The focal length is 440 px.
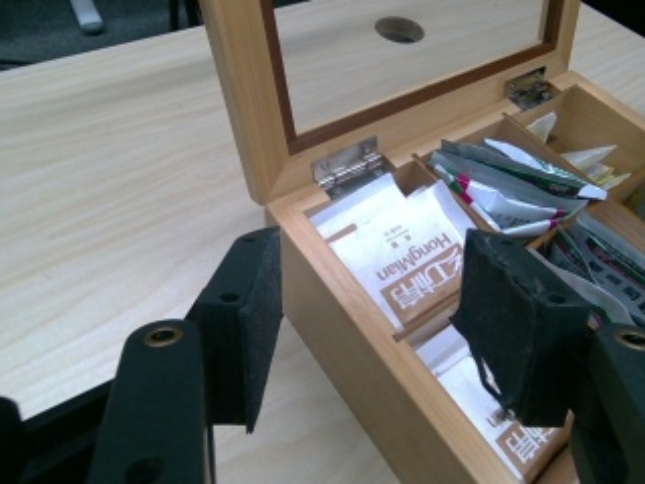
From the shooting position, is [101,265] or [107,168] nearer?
[101,265]

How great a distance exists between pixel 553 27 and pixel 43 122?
34.6 centimetres

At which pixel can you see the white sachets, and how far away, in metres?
(402, 265), 0.191 metres

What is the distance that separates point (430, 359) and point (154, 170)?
0.719ft

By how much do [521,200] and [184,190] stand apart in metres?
0.204

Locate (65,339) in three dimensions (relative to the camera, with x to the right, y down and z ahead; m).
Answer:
(-0.131, 0.050, 0.226)

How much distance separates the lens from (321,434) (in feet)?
0.686

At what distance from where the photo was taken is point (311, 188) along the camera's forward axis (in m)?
0.199

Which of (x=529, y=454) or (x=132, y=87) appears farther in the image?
(x=132, y=87)

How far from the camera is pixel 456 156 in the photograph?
213mm

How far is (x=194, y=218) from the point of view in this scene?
0.276m

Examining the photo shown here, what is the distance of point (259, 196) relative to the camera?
0.192 meters

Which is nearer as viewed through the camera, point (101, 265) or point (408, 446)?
point (408, 446)

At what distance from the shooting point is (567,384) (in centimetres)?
7.5

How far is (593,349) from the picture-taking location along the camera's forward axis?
0.069 metres

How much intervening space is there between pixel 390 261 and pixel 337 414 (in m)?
0.083

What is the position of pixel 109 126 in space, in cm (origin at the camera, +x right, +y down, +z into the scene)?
(-15.4, -8.4, 31.9)

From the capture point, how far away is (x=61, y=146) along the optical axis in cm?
30.4
